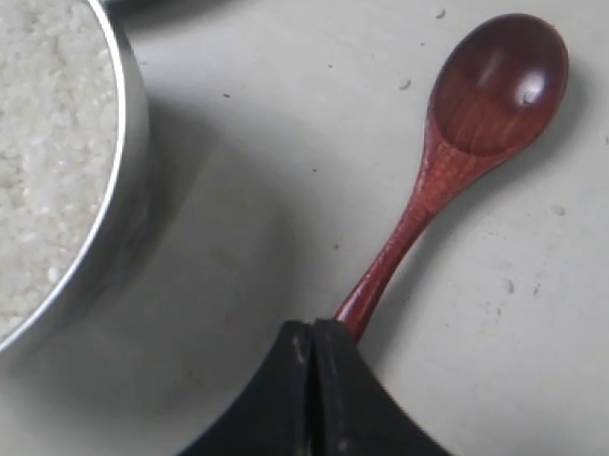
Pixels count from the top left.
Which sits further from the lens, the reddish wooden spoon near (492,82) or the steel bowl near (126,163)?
The reddish wooden spoon.
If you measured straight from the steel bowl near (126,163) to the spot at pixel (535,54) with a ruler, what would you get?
13.0 centimetres.
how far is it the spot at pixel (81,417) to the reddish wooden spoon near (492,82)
18.1 centimetres.
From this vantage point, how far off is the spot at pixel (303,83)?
20.0 centimetres.
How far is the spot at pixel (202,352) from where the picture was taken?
18.8 centimetres.
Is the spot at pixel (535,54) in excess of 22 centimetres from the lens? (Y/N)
N.
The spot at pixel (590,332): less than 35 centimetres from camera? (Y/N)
Y.
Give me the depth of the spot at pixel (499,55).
17.3 centimetres.
